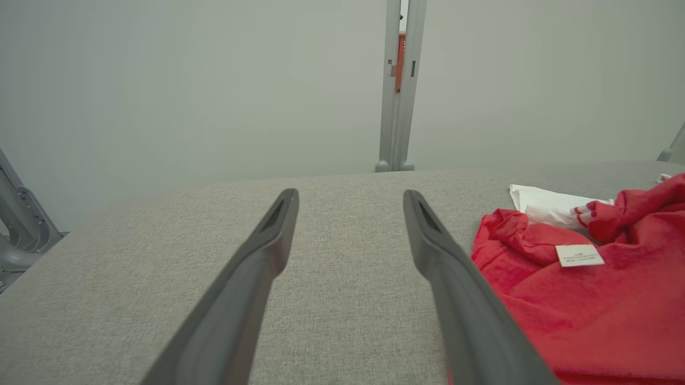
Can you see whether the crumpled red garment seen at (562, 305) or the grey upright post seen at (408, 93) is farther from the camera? the grey upright post
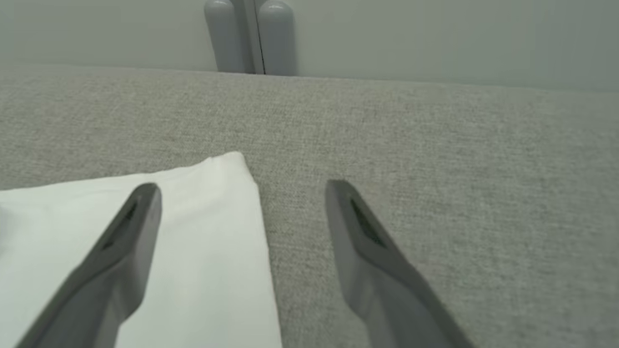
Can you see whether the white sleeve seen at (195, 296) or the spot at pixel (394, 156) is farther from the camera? the spot at pixel (394, 156)
